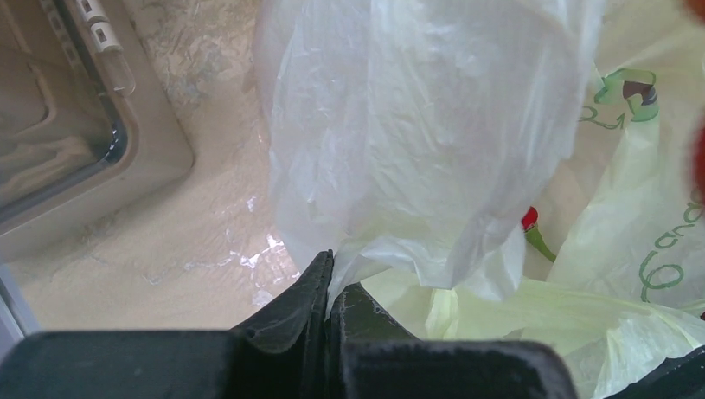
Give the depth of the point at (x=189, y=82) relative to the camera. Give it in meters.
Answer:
0.324 m
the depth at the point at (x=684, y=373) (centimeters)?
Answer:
29.3 cm
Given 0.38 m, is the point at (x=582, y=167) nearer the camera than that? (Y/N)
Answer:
Y
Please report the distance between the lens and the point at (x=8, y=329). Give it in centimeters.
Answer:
32.9 cm
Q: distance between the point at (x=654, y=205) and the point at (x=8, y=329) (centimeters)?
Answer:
49.8 cm
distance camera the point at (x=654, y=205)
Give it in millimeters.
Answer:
192 mm
